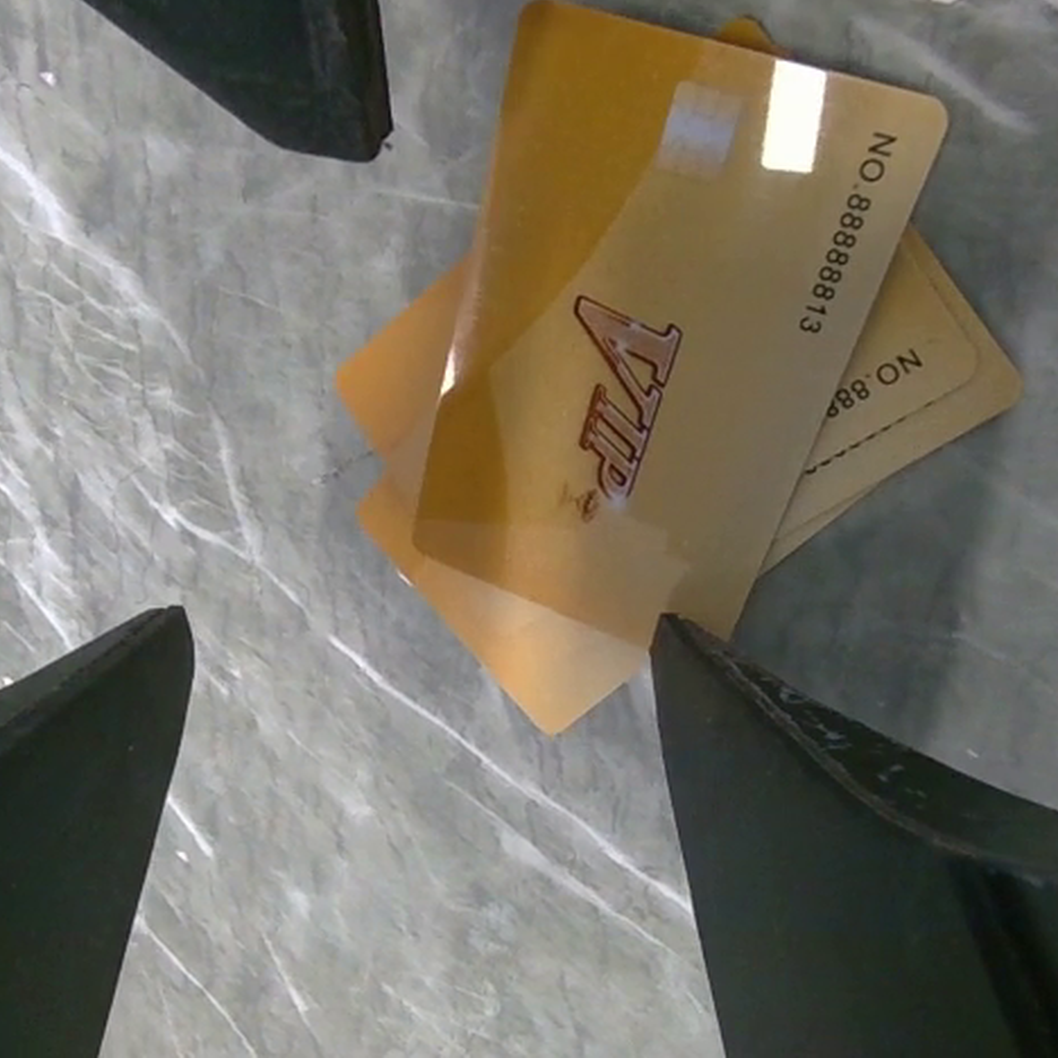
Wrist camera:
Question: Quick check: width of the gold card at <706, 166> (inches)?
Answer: around 2.2 in

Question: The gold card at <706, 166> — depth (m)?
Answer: around 0.127 m

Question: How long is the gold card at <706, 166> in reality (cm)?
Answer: around 8.5 cm

